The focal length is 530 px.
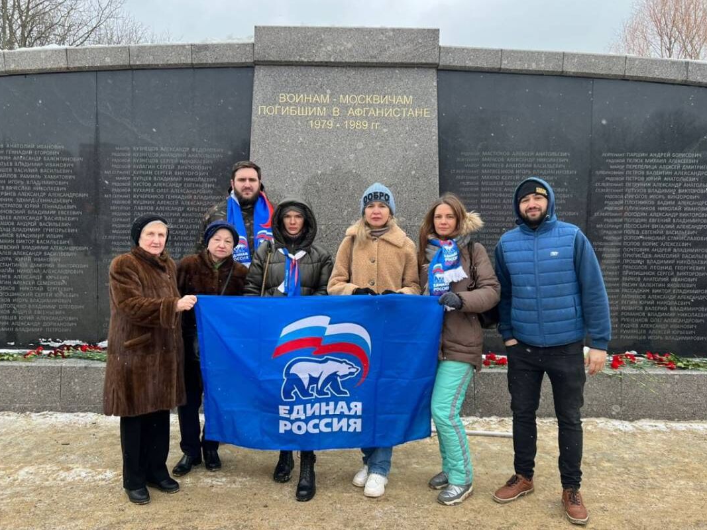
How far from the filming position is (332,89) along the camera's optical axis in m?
5.71

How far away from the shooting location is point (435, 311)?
359 cm

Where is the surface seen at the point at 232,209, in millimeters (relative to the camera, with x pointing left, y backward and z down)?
(1106, -4773, -510)

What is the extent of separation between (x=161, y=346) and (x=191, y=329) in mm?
360

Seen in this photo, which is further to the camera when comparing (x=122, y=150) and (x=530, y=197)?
(x=122, y=150)

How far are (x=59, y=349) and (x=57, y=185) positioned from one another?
5.96 feet

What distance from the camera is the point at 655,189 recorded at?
5.92m

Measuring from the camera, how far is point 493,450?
4.52m

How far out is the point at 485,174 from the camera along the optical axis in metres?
5.94

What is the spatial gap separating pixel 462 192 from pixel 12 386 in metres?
5.11

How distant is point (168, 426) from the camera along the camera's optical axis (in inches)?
146

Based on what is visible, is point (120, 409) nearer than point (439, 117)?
Yes

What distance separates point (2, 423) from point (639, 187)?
6.98m

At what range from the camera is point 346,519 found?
3.38m

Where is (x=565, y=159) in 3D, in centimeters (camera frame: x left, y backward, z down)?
(-236, -595, -117)

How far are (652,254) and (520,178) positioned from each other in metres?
1.69

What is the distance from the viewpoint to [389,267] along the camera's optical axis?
3.74 m

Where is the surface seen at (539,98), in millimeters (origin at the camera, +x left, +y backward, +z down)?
(-2068, -5931, -1853)

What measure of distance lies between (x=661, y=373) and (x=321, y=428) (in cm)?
370

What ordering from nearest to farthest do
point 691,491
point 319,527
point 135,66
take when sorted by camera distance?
1. point 319,527
2. point 691,491
3. point 135,66

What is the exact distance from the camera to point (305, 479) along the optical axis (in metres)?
3.66

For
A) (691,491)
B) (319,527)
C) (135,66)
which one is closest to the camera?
(319,527)

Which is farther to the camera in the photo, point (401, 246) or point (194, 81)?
point (194, 81)
